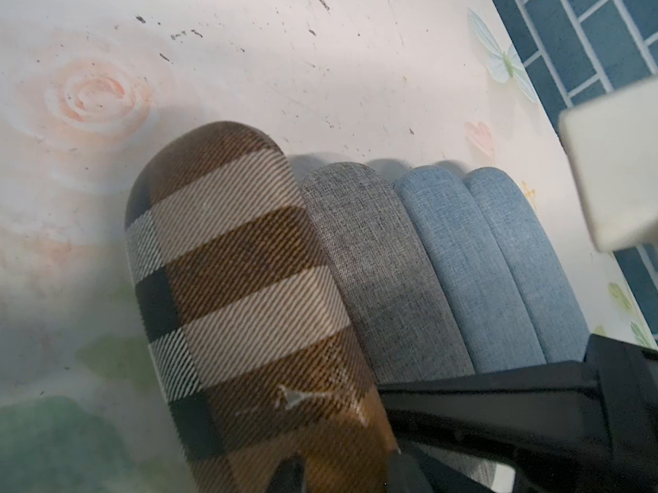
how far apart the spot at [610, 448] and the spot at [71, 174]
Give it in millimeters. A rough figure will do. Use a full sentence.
The distance of the spot at [610, 448] from the spot at [71, 174] is about 184 millimeters.
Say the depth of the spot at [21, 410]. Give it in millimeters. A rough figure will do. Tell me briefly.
The depth of the spot at [21, 410] is 127 millimeters.
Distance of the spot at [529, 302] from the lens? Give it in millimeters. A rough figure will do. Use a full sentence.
Along the camera's viewing axis, the spot at [529, 302] is 223 millimeters out.
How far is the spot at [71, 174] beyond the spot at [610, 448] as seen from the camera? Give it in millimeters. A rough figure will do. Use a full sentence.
Compared with the spot at [610, 448], the spot at [71, 174] is farther from the lens by 70 millimeters.
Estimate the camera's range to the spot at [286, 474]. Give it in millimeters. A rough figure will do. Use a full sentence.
The photo places the spot at [286, 474] at a depth of 85 millimeters.
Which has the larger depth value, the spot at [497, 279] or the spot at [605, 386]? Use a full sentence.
Of the two, the spot at [497, 279] and the spot at [605, 386], the farther is the spot at [497, 279].
